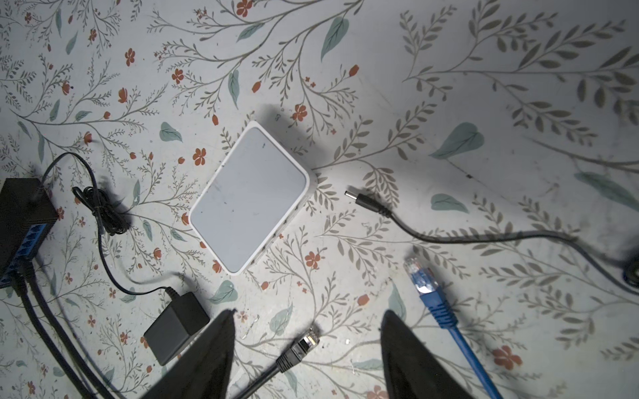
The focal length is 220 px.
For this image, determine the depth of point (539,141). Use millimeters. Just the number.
137

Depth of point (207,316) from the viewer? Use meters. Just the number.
0.22

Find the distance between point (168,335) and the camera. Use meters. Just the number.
0.20

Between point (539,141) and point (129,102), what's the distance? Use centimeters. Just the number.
36

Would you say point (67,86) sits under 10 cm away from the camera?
No.

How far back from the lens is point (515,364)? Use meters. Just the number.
0.14

